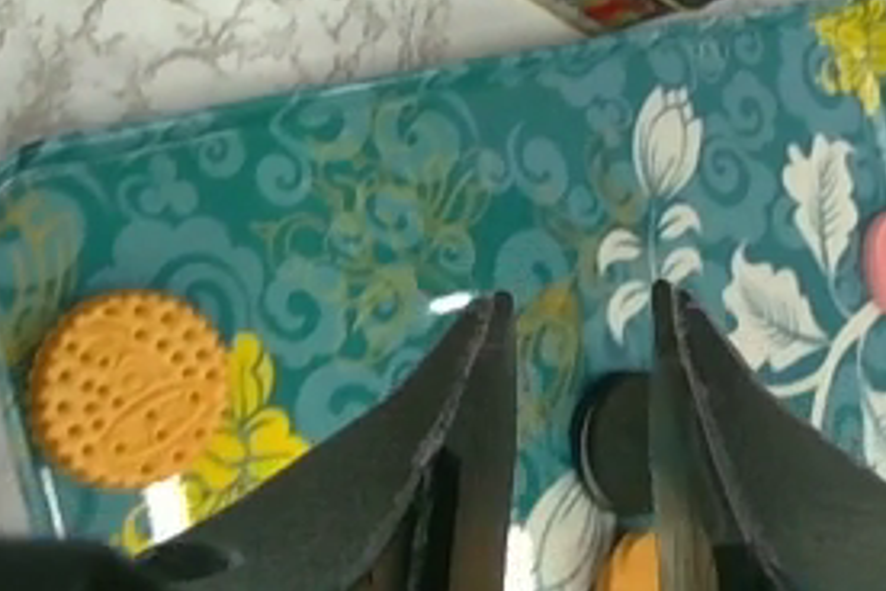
**Would shoving the orange cookie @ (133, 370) leftward bring it closer to the middle of the picture?
Options: yes | no**
no

**Starting from the centre of the picture, which direction leads toward the orange cookie, right or left?
Options: right | left**
left

